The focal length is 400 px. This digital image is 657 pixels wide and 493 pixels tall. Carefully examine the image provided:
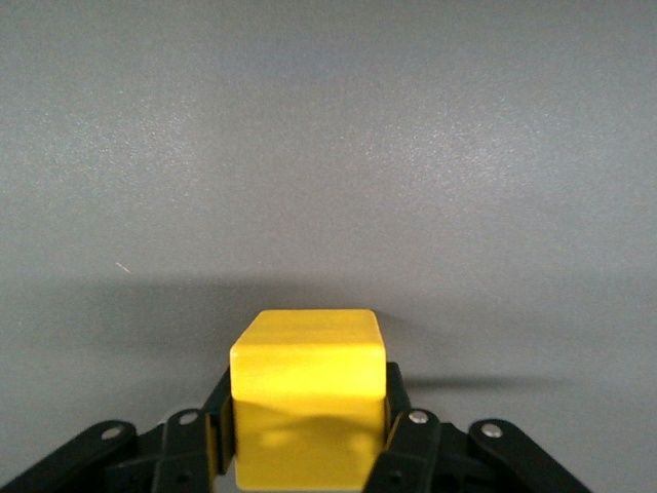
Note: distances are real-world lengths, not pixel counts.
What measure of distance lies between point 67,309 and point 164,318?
0.04m

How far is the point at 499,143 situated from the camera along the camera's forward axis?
6.48 inches

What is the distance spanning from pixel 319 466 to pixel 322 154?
11.6 cm

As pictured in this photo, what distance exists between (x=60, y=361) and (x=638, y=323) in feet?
0.83

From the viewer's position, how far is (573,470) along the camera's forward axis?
17.4 centimetres

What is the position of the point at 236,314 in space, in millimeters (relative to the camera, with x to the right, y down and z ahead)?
(-41, 29, 172)

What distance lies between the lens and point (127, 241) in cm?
17.1

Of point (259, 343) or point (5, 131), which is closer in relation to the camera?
point (259, 343)

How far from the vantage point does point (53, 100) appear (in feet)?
0.55

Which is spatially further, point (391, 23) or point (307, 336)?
point (391, 23)

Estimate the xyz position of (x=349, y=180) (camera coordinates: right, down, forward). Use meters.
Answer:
(0.008, -0.028, 0.167)

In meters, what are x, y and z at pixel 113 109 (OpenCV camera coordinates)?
(-0.092, -0.059, 0.167)

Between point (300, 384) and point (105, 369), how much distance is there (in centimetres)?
10.4

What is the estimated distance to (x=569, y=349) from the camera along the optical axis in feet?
0.56

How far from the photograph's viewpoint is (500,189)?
0.544 ft

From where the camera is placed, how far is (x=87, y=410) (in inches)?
6.97

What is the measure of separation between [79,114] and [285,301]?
0.12 meters

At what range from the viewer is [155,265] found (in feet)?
0.56

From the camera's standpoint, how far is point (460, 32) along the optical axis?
162 mm

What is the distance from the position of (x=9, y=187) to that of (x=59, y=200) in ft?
0.07
